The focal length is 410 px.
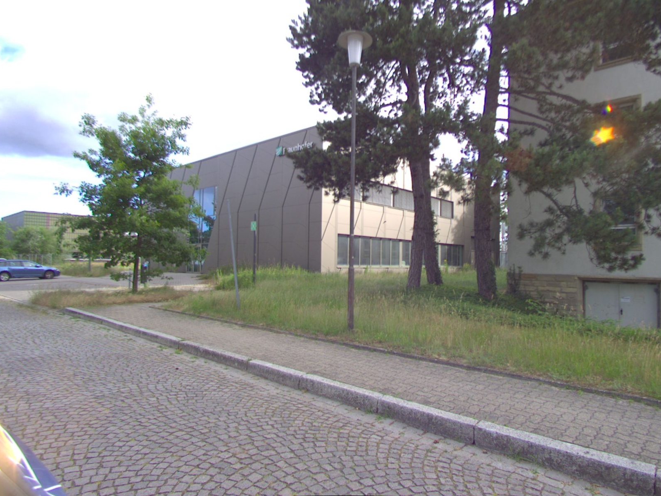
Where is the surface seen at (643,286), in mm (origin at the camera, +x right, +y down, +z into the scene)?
(11687, 1411, 14983)

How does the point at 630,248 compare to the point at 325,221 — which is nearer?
the point at 630,248

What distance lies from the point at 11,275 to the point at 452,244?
35.5 metres

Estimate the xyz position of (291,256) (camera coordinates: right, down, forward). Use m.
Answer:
(-2.65, 0.52, 28.12)

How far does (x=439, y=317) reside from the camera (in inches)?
366

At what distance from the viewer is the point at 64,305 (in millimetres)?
13342

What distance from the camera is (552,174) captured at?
8.89 meters

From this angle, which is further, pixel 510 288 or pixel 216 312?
pixel 510 288

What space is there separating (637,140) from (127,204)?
51.6 feet

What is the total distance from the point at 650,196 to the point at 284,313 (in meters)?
9.61

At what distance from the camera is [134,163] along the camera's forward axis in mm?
15887

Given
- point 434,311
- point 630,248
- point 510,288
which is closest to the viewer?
point 434,311

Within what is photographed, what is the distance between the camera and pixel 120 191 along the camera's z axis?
14.1 meters

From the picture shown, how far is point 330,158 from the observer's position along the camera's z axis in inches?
454

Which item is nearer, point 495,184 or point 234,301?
point 495,184

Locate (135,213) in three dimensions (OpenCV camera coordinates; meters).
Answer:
(-6.55, -1.15, 14.15)

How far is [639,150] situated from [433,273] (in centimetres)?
859

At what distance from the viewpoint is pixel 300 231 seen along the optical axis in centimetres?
2772

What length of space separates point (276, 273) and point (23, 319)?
13127 mm

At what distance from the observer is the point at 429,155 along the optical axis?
11.9m

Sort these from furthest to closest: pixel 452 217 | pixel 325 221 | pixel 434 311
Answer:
pixel 452 217 > pixel 325 221 > pixel 434 311

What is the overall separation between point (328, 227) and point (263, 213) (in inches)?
248

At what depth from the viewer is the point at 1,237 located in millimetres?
39136
